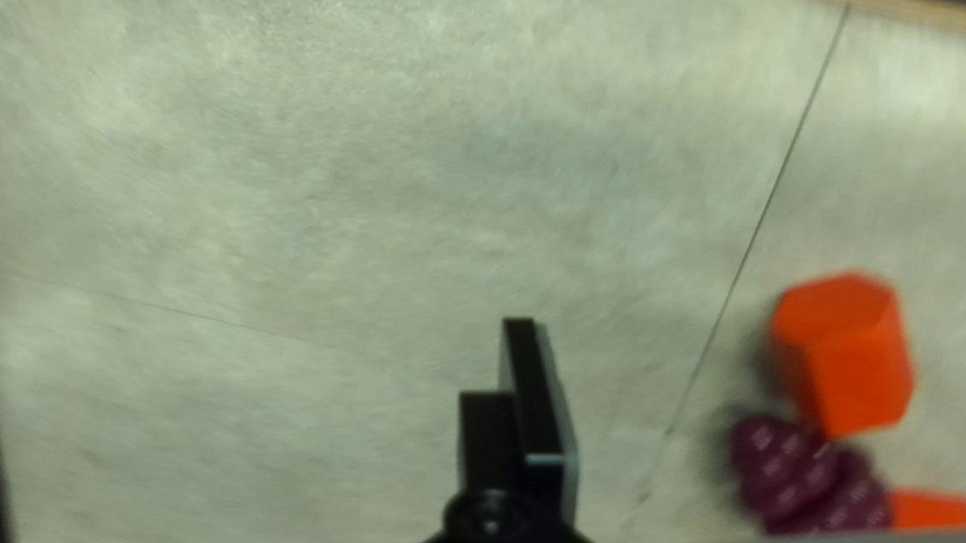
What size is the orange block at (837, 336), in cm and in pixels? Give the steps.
Real size ≈ 5.2 cm
Opposite edges: (825, 278), (858, 432)
Size in the image = sqrt((858 - 825)^2 + (432 - 278)^2) = 157 px
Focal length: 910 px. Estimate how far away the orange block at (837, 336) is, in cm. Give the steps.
Depth = focal length * real size / size in the image = 910 * 5.2 / 157 = 30.1 cm
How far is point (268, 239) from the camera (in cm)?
35.1
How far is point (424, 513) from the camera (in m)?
0.42
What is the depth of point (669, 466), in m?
0.38
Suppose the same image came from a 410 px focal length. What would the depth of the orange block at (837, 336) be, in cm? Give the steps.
Depth = focal length * real size / size in the image = 410 * 5.2 / 157 = 13.6 cm
